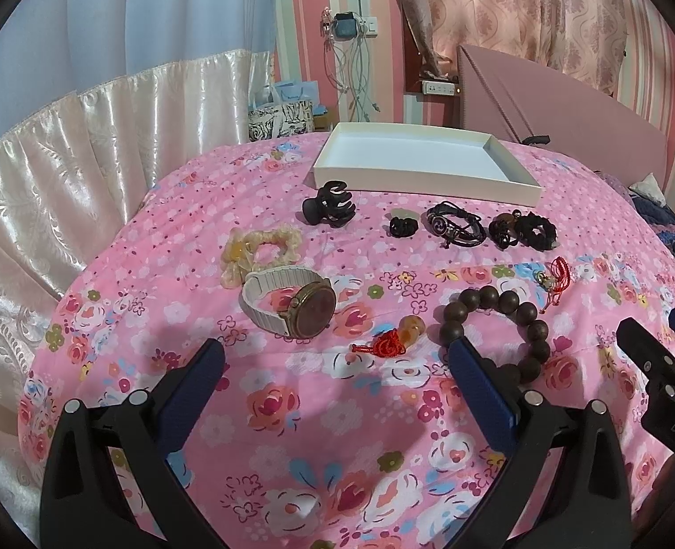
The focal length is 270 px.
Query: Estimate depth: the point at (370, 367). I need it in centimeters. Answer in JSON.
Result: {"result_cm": 17.6}
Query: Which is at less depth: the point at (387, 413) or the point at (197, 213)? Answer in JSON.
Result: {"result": "point at (387, 413)"}
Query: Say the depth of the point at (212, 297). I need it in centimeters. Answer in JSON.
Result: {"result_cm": 23.1}
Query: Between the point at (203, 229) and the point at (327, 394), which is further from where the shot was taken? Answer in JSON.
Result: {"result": "point at (203, 229)"}
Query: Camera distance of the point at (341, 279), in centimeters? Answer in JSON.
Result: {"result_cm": 24.0}
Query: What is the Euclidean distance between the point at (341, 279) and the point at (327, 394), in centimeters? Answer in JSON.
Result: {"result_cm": 10.5}
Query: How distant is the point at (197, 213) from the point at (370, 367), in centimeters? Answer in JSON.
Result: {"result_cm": 28.2}
